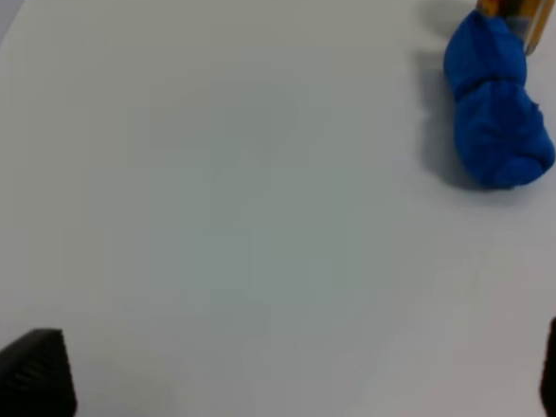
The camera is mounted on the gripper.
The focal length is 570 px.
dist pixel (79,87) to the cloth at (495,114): 13.9 in
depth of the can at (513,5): 18.8 in
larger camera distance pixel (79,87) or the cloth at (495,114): pixel (79,87)
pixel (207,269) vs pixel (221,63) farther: pixel (221,63)
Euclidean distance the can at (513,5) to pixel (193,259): 13.0 in
